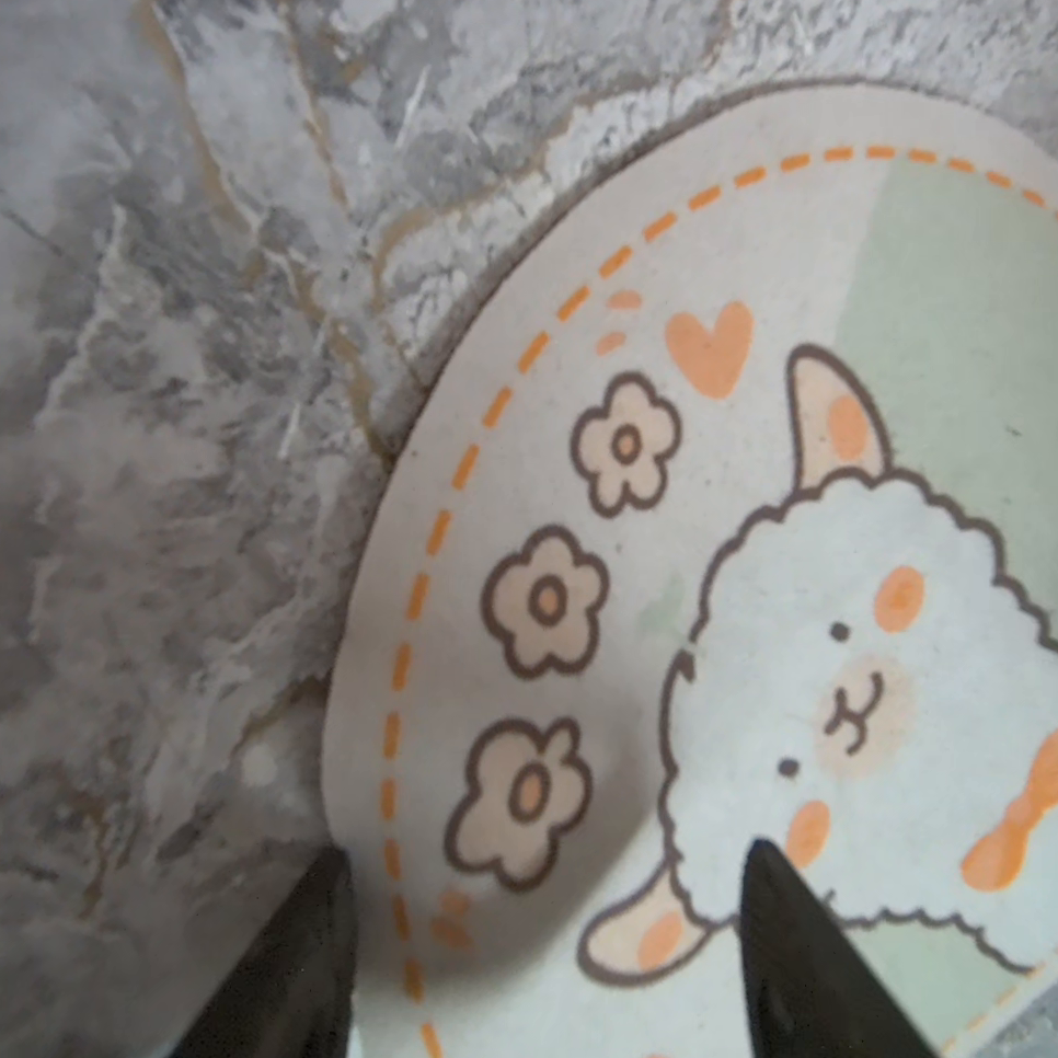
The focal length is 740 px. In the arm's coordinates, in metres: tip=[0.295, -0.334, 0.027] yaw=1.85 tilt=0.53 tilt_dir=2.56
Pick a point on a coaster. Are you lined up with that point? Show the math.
Coaster: pixel (777, 573)
Going straight down, the gripper lands at: (523, 828)
Error right in the image ≈ 0.042 m
Error up in the image ≈ 0.030 m
Image right, in the arm's axes = (cos(yaw), sin(yaw)) = (cos(1.85), sin(1.85)) = (-0.276, 0.961)
Image up, in the arm's axes = (-sin(yaw), cos(yaw)) = (-0.961, -0.276)
Move = error right × image right + error up × image up = 0.042 × (-0.276, 0.961) + 0.030 × (-0.961, -0.276) = (-0.040, 0.032) m
New position = tip + move = (0.295, -0.334) + (-0.040, 0.032) = (0.255, -0.302) m
Distance to move = √((-0.040)² + 0.032²) = 0.051 m
Lined up (within 0.02 m)? 0.051 ≥ 0.02, so no
